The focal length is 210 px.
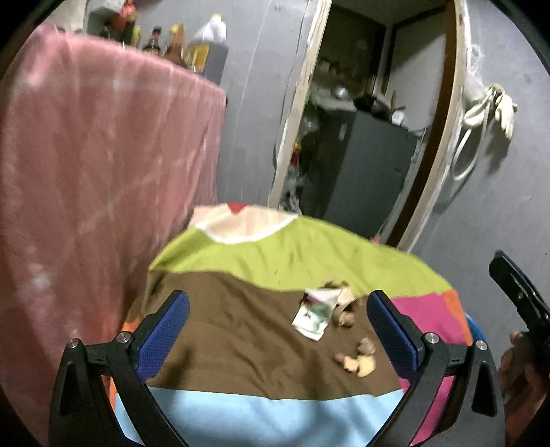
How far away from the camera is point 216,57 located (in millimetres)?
381

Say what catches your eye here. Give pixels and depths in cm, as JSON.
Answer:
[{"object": "patchwork cloth", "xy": [223, 344], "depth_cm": 15.7}, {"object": "crumpled white wrapper", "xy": [315, 314], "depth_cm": 22.0}]

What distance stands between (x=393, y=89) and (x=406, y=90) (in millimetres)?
185

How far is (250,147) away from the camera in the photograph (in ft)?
2.128

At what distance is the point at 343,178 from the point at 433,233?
0.576 meters

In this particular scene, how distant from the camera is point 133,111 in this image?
134 mm

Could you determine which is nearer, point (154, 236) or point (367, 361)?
point (367, 361)

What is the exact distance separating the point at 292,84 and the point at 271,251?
560 millimetres

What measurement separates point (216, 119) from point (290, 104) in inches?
11.04

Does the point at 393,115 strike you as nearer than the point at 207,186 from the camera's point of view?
No

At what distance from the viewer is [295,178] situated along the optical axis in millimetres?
1614

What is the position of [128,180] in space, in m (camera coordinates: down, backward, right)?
(-0.050, -0.165, -0.144)

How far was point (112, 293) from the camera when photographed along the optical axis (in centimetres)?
15.5

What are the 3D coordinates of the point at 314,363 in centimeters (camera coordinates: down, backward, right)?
(12.0, -16.4, 3.6)

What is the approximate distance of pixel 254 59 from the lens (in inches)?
19.37

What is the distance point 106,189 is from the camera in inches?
5.12

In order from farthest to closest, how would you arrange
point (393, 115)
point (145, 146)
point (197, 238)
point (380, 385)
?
point (393, 115) → point (197, 238) → point (145, 146) → point (380, 385)

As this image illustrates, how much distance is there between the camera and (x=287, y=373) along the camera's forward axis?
5.81 inches
